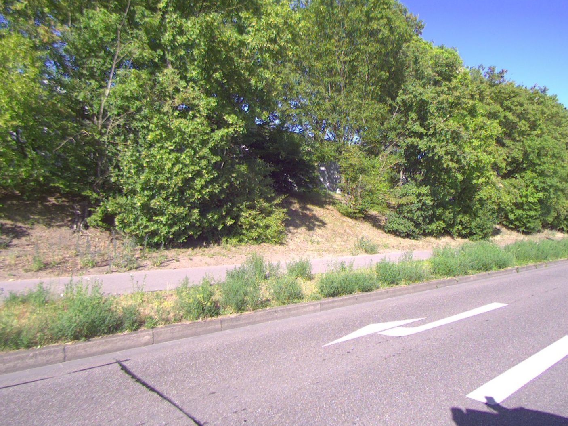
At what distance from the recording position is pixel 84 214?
1035cm

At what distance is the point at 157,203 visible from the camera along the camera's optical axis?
9765mm

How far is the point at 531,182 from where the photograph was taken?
2730cm

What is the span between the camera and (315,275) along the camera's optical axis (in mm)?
9158

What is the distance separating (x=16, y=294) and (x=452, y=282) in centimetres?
919

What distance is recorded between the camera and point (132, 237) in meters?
10.4

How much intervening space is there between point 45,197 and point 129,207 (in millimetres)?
2687

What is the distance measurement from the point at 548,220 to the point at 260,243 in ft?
91.7

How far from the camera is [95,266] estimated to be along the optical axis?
8.64 meters

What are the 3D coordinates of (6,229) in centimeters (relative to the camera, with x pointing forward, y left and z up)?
(926, 648, -38)

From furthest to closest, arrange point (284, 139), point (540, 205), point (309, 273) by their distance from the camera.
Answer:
point (540, 205) → point (284, 139) → point (309, 273)

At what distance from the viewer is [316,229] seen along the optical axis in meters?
15.7

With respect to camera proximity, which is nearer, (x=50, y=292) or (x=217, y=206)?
(x=50, y=292)

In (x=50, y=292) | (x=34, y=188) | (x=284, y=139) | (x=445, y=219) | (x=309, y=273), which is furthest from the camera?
(x=445, y=219)

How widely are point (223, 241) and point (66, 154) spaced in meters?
4.69

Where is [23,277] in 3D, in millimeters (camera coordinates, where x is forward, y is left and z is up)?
(7589, 4989, -1183)

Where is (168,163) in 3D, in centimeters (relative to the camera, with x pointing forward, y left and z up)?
(982, 283, 117)

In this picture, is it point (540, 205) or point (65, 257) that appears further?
point (540, 205)

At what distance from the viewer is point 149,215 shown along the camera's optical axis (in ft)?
34.1

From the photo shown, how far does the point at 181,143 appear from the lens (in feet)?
35.5

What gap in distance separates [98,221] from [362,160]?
1356cm

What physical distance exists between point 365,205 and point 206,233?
8544 millimetres

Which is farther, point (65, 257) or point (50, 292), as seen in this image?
point (65, 257)
